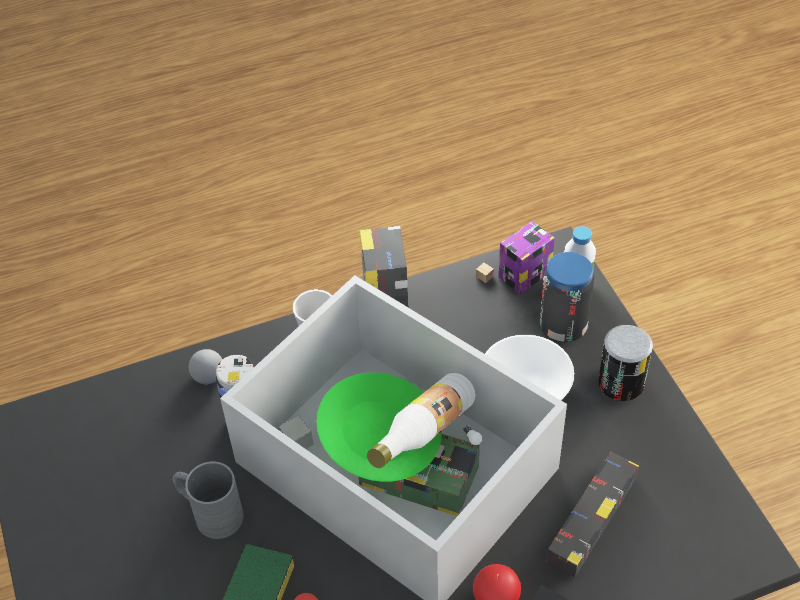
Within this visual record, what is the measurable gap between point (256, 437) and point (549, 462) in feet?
1.429

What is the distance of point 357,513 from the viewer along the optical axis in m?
1.714

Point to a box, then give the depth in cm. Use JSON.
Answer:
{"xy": [525, 257], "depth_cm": 205.2}

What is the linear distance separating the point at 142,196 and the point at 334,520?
5.668 ft

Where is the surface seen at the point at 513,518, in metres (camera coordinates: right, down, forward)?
(0.168, 0.324, 1.824)

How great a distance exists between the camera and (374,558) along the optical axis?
1781 millimetres

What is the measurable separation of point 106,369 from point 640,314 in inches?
50.76

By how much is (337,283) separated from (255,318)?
22.5 cm

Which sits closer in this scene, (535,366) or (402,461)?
(402,461)

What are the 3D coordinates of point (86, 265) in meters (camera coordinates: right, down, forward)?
(-0.801, -0.088, 3.143)

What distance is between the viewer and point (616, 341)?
190.6 centimetres

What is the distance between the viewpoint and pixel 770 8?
147.30 inches

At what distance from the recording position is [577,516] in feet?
5.880

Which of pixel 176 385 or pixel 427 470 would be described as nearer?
pixel 427 470

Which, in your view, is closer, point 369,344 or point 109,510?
point 109,510

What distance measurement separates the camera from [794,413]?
278.8 centimetres

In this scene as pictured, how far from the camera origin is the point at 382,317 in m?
1.931

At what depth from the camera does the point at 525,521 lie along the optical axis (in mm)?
1832
